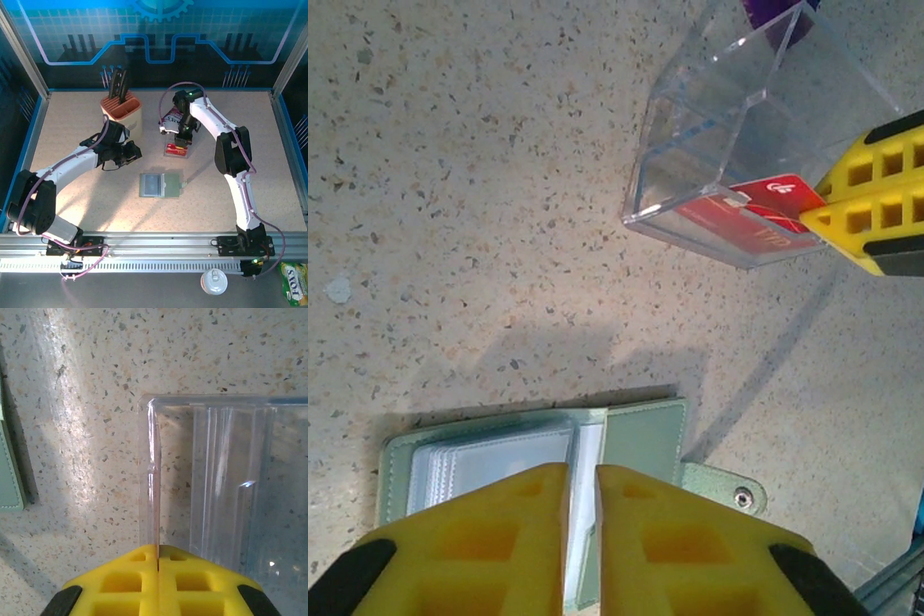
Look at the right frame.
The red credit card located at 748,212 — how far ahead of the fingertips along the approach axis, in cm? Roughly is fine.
15

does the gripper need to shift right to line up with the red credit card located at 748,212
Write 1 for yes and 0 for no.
1

